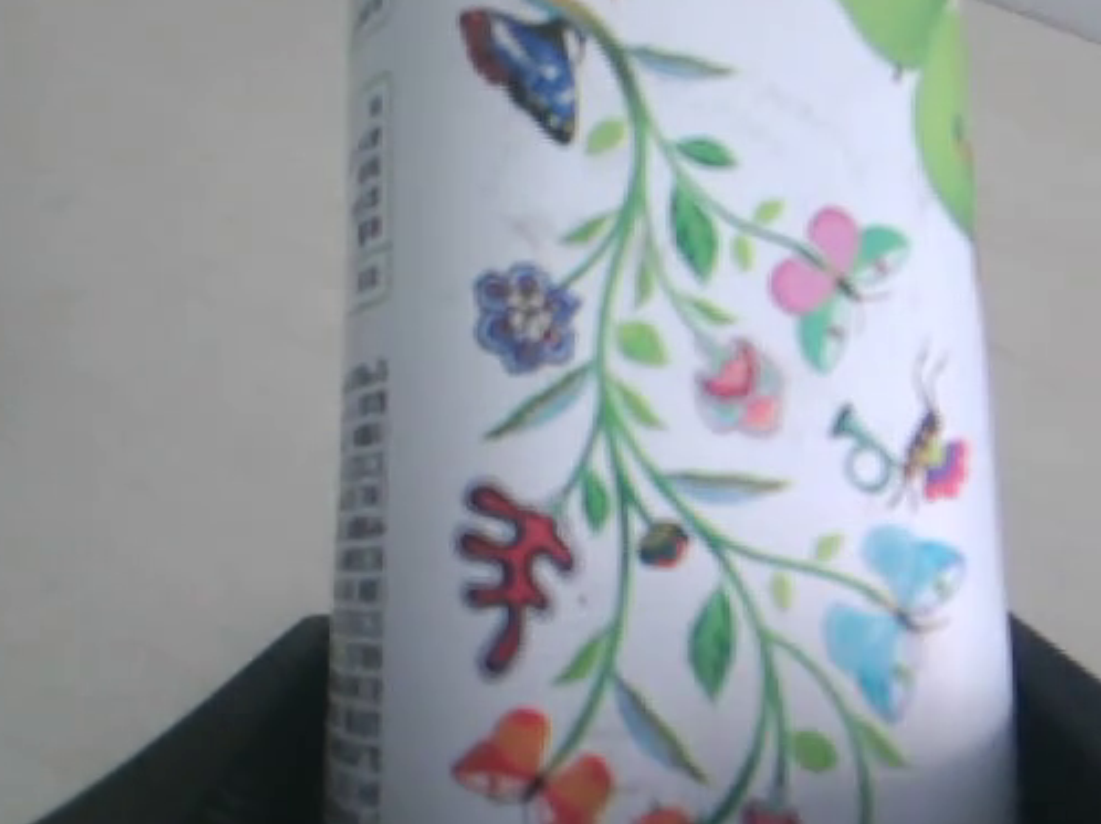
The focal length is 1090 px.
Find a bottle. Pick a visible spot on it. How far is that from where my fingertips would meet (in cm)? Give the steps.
Where the fingertips would meet: pixel (651, 692), depth: about 12.0 cm
Bottle: pixel (673, 635), depth: about 8.5 cm
Ahead = object depth - fingertip depth = 8.5 - 12.0 = -3.5 cm
Right of the fingertips: about 0.1 cm
Down from the fingertips: about -1.4 cm
Straight-line distance = sqrt(ahead^2 + right^2 + down^2) = sqrt((-3.5)^2 + 0.1^2 + (-1.4)^2) = 3.8 cm
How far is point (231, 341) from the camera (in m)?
0.377
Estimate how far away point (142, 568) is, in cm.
35.0
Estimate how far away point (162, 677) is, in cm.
34.0
